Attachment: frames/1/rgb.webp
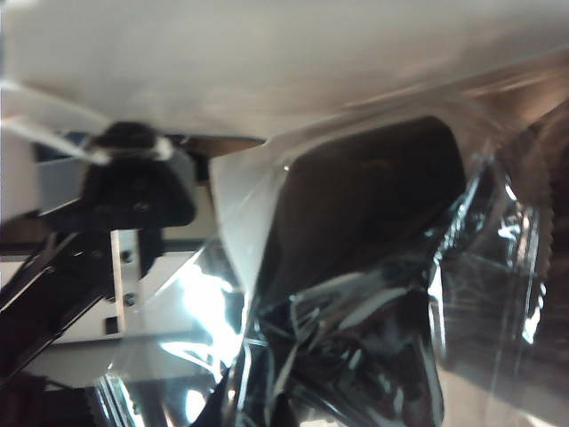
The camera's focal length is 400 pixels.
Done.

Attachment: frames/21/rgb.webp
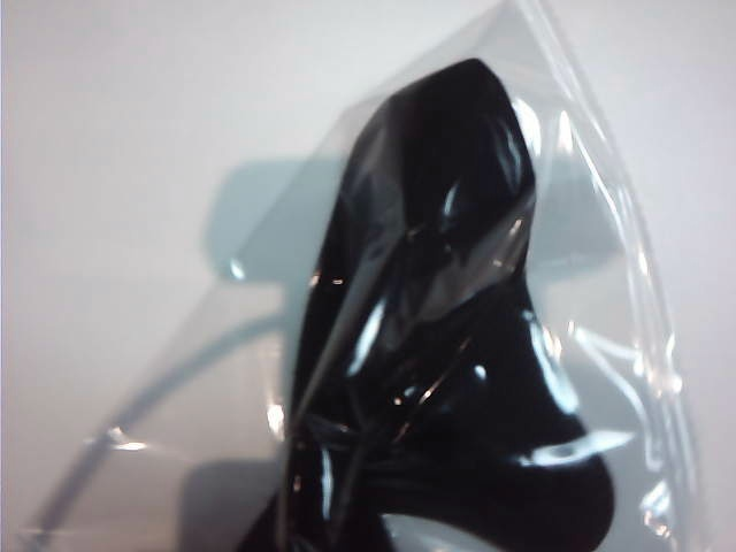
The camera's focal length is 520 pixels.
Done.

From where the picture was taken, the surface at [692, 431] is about 9.8 centimeters away.
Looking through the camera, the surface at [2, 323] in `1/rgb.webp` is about 30.9 centimeters away.
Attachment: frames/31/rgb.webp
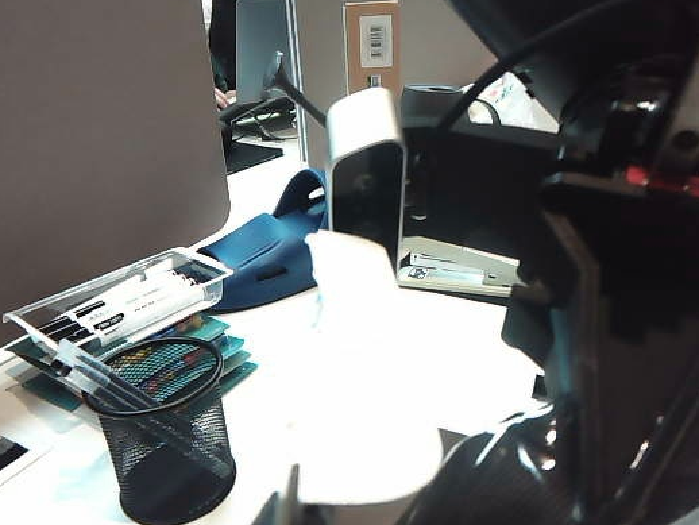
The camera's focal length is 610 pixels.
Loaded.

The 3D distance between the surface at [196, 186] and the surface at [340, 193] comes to 62.7 centimeters.
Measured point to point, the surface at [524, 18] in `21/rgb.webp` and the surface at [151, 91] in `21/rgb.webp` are 7.7 centimeters apart.
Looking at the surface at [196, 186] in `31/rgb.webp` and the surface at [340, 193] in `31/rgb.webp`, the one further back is the surface at [196, 186] in `31/rgb.webp`.
